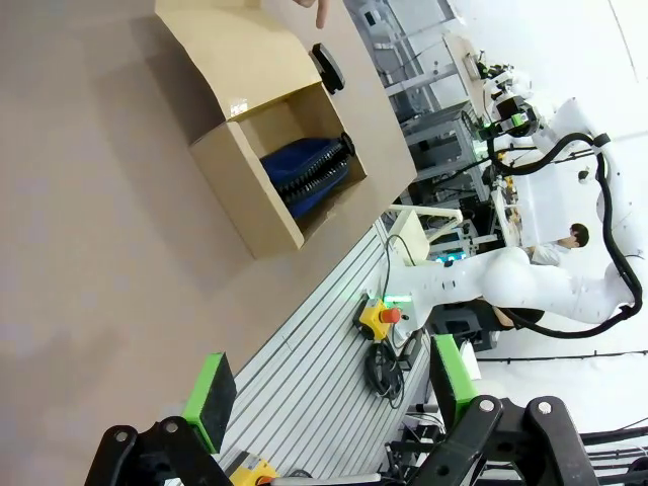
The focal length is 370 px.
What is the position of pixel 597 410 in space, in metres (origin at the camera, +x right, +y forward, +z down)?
(2.019, 1.987, 1.197)

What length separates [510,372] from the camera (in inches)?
110.68

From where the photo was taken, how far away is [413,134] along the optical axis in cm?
248.6

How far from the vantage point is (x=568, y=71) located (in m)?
2.926

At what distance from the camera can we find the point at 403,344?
3.448ft

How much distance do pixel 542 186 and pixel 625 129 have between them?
1826mm

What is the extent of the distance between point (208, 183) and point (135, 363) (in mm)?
245

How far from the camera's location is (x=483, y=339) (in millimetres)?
2977

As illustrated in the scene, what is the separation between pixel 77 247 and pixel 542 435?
1.294 ft

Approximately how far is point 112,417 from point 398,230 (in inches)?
43.71

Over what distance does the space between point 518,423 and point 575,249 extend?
3.438 meters

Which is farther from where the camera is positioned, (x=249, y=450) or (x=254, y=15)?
(x=249, y=450)

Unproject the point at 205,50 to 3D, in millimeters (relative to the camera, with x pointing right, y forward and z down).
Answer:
(-144, 380, -239)

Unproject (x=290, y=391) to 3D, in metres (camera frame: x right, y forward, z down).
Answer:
(-0.071, 0.701, 0.288)

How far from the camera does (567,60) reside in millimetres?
2875

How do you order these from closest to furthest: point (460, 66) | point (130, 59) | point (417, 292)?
point (130, 59), point (417, 292), point (460, 66)

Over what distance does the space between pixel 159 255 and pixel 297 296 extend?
236 mm

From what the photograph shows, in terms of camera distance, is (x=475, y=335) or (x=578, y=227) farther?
(x=475, y=335)

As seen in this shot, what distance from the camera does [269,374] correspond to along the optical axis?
668 millimetres

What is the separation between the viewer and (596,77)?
2778 millimetres

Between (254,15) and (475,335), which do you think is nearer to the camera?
(254,15)

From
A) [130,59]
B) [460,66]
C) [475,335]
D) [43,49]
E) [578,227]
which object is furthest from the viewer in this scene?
[475,335]

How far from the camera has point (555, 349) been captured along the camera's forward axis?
2707 mm
